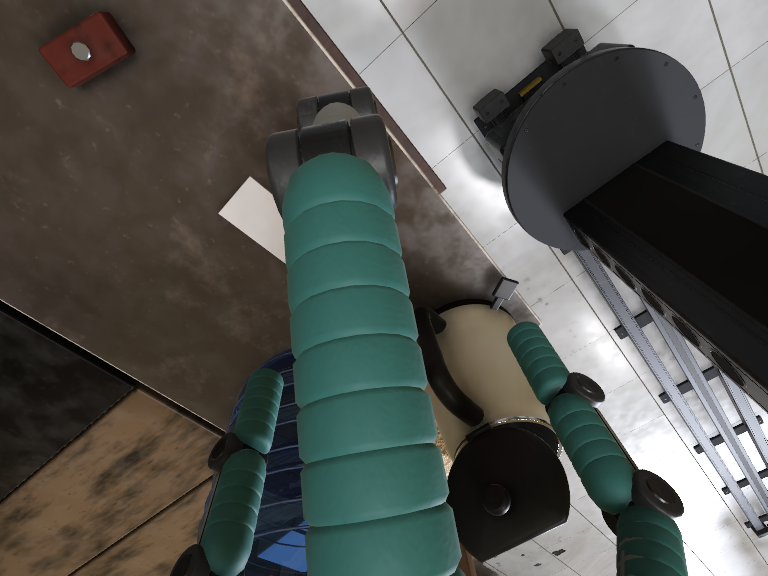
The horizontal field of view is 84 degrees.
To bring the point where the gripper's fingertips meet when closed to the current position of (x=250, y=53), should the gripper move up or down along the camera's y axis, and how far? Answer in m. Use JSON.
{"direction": "up", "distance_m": 0.230}

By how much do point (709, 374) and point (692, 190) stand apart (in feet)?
4.129

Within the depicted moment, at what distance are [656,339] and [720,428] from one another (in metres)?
0.678

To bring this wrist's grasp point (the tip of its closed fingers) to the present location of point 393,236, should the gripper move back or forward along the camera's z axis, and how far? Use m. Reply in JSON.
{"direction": "back", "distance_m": 0.121}

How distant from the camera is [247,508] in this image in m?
0.140

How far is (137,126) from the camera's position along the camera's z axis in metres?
0.434

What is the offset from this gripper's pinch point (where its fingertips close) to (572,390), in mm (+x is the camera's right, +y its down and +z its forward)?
(70, 34, -21)

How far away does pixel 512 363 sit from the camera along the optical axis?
0.489 m

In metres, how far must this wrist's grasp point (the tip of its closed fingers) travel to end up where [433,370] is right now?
0.266

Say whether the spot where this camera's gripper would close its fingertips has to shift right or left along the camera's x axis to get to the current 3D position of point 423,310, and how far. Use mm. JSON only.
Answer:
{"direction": "right", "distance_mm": 48}

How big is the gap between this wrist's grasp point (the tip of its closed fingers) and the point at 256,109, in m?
0.345

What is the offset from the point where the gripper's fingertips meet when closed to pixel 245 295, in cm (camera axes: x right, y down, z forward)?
(-17.9, 0.6, 37.4)

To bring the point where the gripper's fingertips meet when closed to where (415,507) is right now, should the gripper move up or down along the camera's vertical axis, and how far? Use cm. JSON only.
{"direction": "down", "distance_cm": 1.7}

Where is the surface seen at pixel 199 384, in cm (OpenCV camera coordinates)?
(-27.2, 14.2, 62.3)

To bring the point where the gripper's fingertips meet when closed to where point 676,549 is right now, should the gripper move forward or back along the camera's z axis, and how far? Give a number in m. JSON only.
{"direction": "back", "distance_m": 0.068}

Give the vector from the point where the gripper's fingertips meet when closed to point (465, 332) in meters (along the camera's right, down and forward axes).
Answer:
(0.103, 0.052, 0.353)

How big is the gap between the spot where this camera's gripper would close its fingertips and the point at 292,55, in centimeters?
34.2

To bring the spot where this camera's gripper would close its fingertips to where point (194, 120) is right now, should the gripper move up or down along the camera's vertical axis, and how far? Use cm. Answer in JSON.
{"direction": "up", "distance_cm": 17.6}

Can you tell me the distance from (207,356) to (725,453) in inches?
94.90

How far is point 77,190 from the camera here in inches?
18.20
